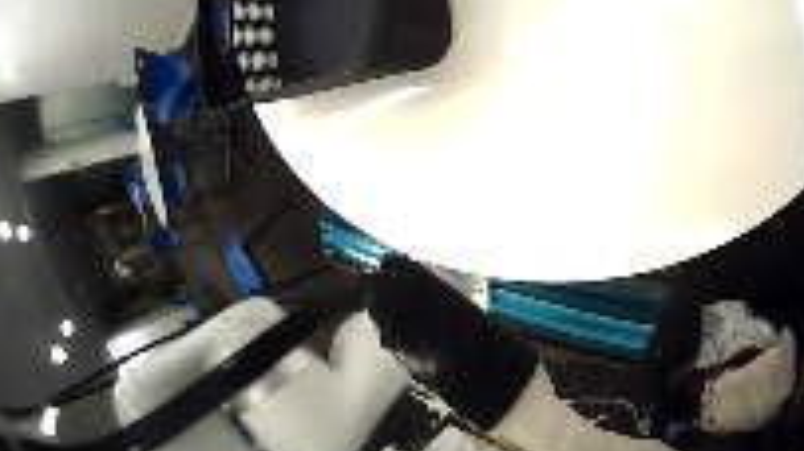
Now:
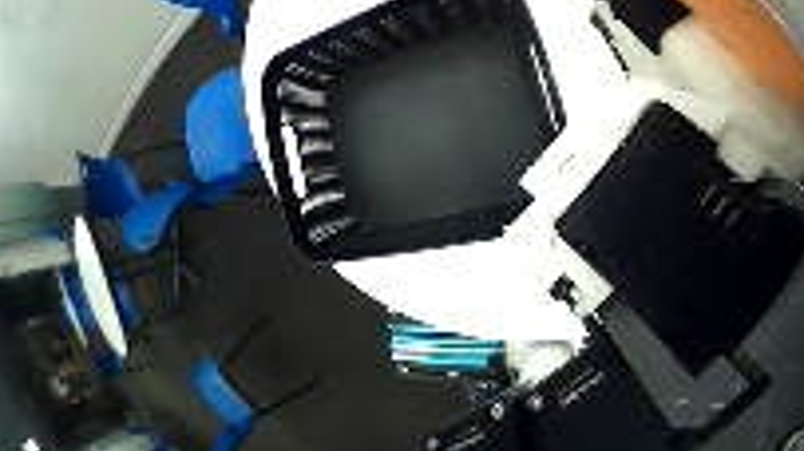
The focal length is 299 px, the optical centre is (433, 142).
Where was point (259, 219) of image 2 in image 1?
hidden
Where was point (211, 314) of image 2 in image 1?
[254, 194]
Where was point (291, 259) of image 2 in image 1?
hidden
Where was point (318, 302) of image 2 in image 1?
hidden
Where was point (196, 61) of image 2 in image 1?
out of view
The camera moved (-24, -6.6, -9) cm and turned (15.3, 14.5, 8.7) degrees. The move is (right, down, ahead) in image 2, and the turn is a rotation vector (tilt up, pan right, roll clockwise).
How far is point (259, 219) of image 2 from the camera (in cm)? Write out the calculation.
Match in image 1: hidden, so can't triangulate
Depth ≈ 165.2 cm
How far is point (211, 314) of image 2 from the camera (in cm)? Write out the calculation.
Match in image 1: (254, 194)
Lens distortion: too large to triangulate
Depth ≈ 181.5 cm
